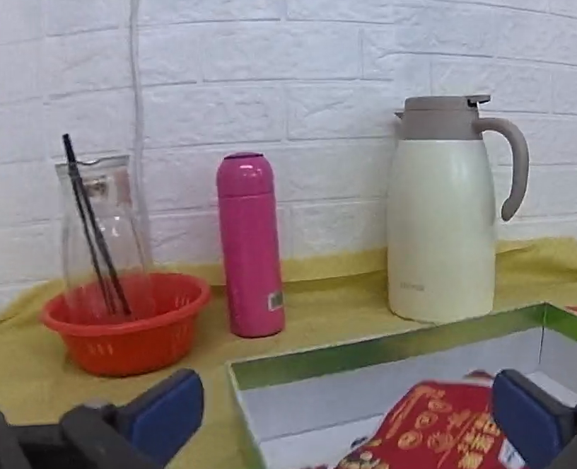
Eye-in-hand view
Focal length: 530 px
> How much distance separates the camera from the spot at pixel column 457, row 114?
55.3 cm.
> How much distance separates the camera from the spot at pixel column 208, row 455?
35.6 cm.
> How much distance separates the camera from the spot at pixel column 274, row 436?
37.0 cm.
> How much distance separates the camera from the spot at pixel column 425, row 408?
30.1 cm.
